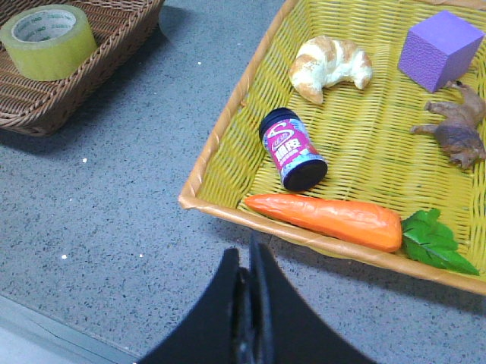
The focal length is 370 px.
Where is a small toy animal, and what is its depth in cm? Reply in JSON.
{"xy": [456, 131], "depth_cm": 38.9}
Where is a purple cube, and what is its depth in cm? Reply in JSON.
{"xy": [442, 51], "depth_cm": 41.7}
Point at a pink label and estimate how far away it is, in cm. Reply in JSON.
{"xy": [292, 149], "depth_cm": 35.8}
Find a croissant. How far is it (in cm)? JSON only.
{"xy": [330, 67], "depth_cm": 45.2}
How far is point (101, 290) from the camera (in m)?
0.335
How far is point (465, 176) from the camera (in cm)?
39.0
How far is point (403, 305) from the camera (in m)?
0.317
